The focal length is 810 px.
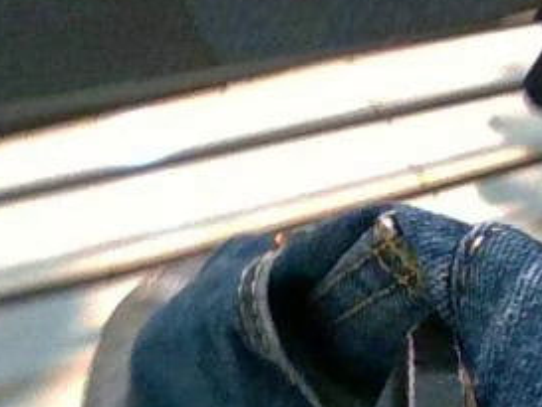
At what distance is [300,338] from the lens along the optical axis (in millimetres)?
133

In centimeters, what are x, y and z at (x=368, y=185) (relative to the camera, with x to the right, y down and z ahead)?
(12.1, -2.2, 99.9)

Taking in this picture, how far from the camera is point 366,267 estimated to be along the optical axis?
12.1cm

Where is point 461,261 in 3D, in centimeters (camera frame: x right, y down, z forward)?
(2.5, 0.8, 10.5)

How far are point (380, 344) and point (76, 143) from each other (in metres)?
0.93

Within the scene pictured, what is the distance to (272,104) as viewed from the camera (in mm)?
1070

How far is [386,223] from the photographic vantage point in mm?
119

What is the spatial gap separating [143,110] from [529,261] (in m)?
0.98

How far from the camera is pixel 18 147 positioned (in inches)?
39.52

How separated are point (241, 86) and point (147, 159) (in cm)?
16.4

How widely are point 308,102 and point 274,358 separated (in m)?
0.96

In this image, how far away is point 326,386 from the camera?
131 mm

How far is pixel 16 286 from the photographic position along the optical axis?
0.91m

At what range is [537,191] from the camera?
1.02 metres

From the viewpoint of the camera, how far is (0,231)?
3.098 ft

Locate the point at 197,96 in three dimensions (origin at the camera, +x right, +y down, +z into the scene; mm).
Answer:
(-89, -135, 1069)
